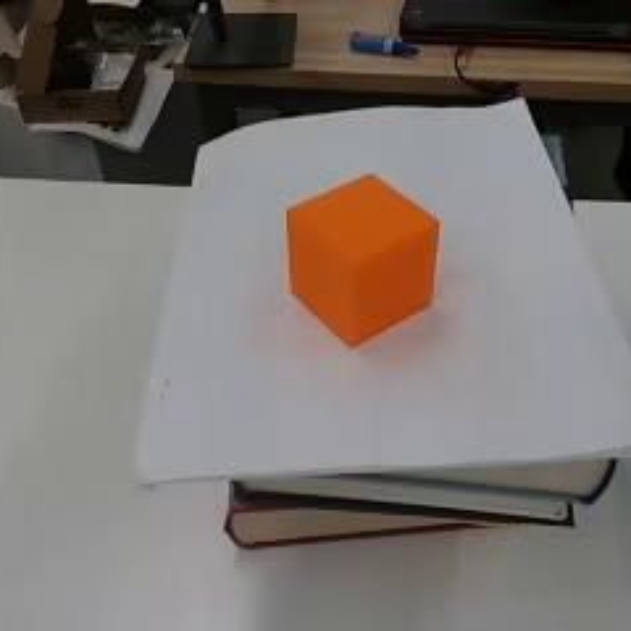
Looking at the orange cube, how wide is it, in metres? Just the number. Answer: 0.078
